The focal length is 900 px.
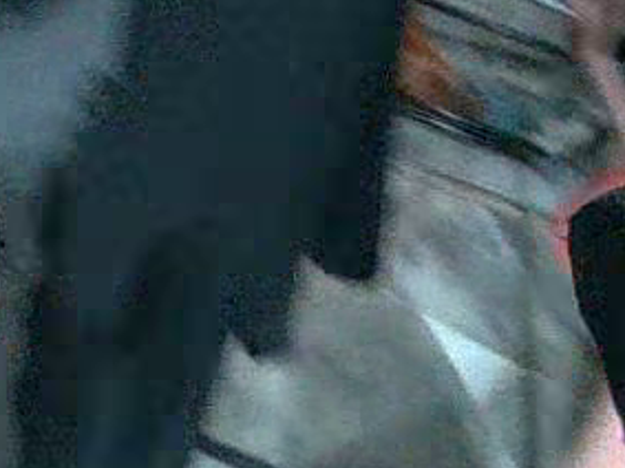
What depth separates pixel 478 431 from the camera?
1.039 meters

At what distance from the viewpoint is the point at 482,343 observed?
1133 mm

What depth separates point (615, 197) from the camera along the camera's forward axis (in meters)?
0.102

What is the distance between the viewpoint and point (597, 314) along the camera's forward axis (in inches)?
4.12

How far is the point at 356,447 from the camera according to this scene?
973mm

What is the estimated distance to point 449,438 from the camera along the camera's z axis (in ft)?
3.343

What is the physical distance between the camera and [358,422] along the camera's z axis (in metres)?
0.992

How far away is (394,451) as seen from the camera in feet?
3.231
